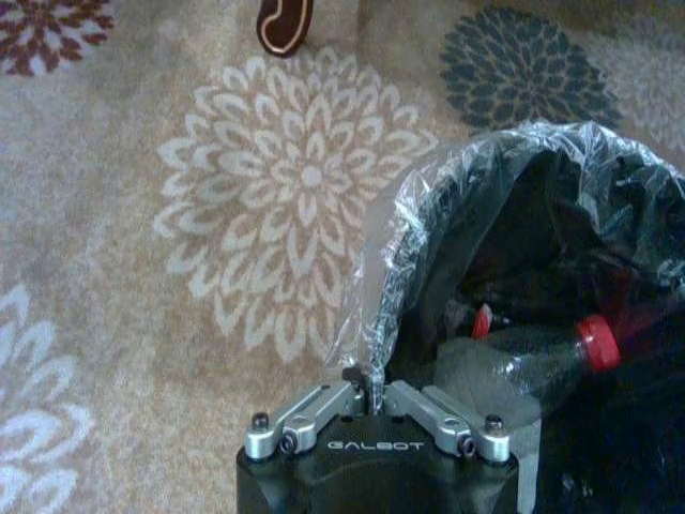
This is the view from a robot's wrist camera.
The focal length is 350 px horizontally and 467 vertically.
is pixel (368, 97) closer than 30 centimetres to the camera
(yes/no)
No.
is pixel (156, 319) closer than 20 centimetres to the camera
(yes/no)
No.
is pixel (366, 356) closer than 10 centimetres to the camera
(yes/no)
No.
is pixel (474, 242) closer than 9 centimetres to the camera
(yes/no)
No.
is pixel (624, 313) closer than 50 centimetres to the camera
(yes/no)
Yes.
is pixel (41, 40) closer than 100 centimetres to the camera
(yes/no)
Yes.
